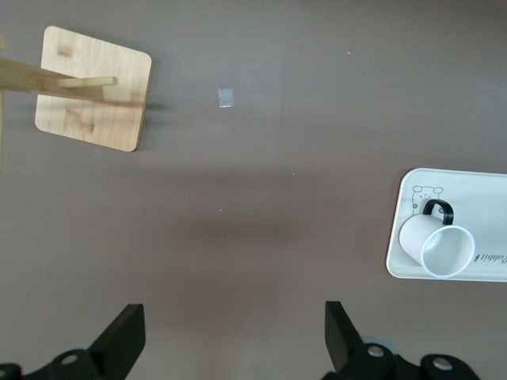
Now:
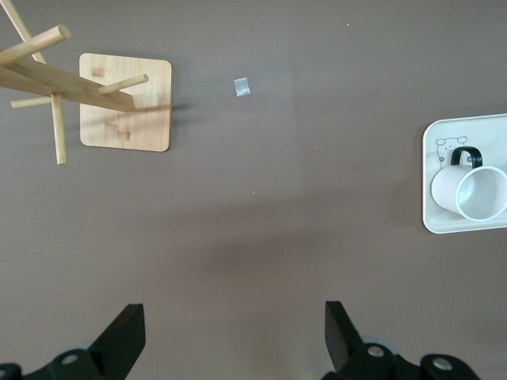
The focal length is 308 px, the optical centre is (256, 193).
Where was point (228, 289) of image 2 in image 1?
[179, 303]
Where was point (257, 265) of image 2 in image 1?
[213, 284]
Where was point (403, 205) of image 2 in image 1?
[370, 245]
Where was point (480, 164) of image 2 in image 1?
[451, 221]
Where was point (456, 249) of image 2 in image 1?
[412, 294]
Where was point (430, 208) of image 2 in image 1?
[395, 251]
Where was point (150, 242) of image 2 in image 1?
[101, 245]
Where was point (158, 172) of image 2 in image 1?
[121, 172]
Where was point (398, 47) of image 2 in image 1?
[394, 87]
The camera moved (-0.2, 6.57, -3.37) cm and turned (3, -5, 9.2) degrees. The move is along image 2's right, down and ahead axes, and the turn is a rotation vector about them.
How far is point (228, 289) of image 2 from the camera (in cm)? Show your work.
Same point in image 1: (179, 303)
Lens distortion: small
With the camera's turn undone = (179, 303) rotated by (-3, 5, -9.2) degrees = (225, 329)
Shift in y = 329 - 289 = 40 px
Pixels from centre = 329 - 193 = 136 px
Depth = (focal length * move down - pixels from centre * move ahead) / shift = (308 * 6.57 - 136 * (-3.37)) / 40 = (2023.56 - (-458.32)) / 40 = 2481.88 / 40 = 62.0 cm
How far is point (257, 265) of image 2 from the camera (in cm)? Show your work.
Same point in image 1: (213, 284)
Lens distortion: small
With the camera's turn undone = (213, 284) rotated by (-3, 5, -9.2) degrees = (256, 305)
Shift in y = 305 - 265 = 40 px
Pixels from centre = 305 - 193 = 112 px
Depth = (focal length * move down - pixels from centre * move ahead) / shift = (308 * 6.57 - 112 * (-3.37)) / 40 = (2023.56 - (-377.44)) / 40 = 2401 / 40 = 60.0 cm
